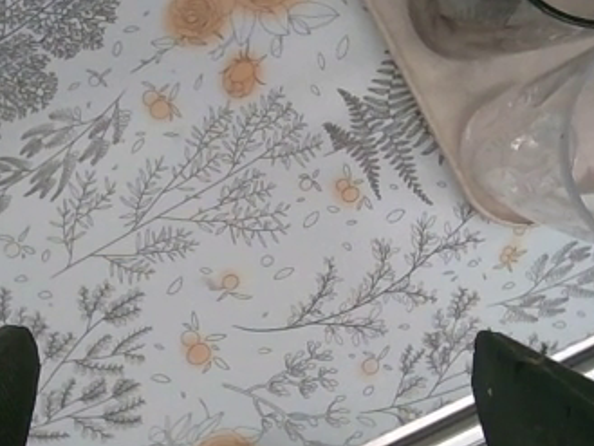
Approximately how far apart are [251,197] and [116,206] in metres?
0.072

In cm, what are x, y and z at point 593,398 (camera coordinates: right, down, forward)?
(4.3, 2.5, 10.4)

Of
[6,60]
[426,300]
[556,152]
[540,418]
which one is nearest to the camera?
[540,418]

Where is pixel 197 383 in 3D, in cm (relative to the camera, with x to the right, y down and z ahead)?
(-5.4, 8.7, 37.8)

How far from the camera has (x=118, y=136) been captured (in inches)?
14.41

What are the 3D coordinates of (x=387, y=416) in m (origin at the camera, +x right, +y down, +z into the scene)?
(0.049, 0.107, 0.391)

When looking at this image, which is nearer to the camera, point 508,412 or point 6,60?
point 508,412

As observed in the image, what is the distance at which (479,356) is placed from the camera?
0.148 meters

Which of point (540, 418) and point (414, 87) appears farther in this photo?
point (414, 87)

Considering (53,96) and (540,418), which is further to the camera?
(53,96)

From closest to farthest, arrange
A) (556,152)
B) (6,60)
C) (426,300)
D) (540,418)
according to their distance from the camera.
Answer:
(540,418), (556,152), (6,60), (426,300)

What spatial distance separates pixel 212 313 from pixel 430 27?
0.182m

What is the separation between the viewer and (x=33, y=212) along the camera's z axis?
14.31 inches

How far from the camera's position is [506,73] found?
38.2 centimetres

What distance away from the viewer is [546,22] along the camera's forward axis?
0.816 ft

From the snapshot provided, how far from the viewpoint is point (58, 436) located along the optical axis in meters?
0.372

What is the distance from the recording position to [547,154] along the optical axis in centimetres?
25.3

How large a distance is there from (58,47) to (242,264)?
0.484ft

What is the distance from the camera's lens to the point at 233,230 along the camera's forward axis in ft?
1.232

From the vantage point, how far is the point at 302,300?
0.382 m

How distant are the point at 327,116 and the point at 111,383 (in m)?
0.184

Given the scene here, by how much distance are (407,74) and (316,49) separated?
0.159ft

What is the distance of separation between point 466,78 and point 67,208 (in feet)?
0.722
